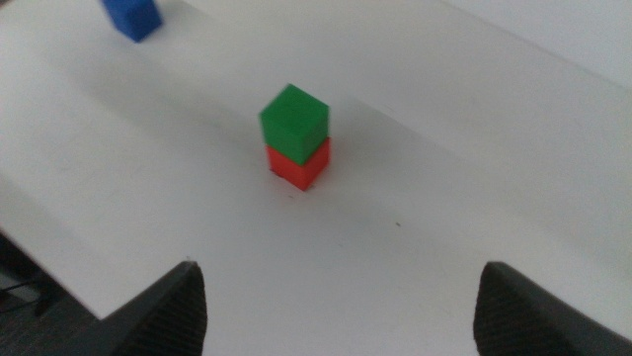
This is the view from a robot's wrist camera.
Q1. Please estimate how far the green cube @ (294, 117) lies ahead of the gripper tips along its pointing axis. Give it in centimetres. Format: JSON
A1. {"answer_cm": 32.1}

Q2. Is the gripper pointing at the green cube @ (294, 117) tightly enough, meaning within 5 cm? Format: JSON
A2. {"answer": true}

